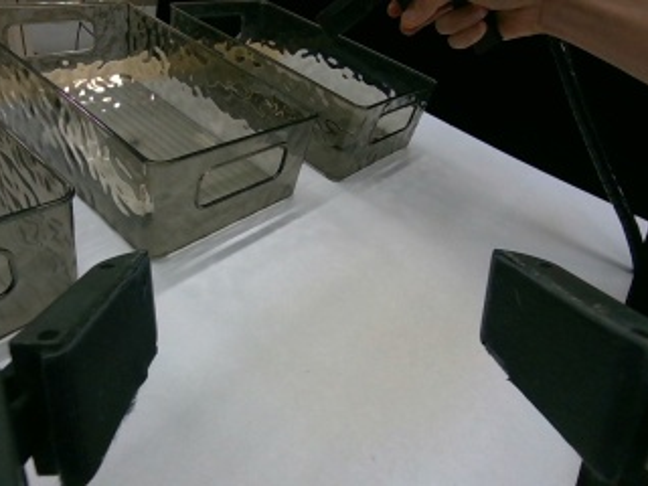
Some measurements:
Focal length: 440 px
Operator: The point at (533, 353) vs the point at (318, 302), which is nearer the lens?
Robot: The point at (533, 353).
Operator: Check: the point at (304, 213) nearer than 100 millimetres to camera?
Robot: No.
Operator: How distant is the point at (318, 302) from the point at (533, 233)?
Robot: 265 millimetres.
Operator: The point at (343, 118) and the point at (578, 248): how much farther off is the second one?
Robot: 74 millimetres.
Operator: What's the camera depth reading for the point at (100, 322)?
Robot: 70 millimetres.
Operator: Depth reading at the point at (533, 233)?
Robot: 452 millimetres.
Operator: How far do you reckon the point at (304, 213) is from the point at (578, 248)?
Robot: 283 millimetres.
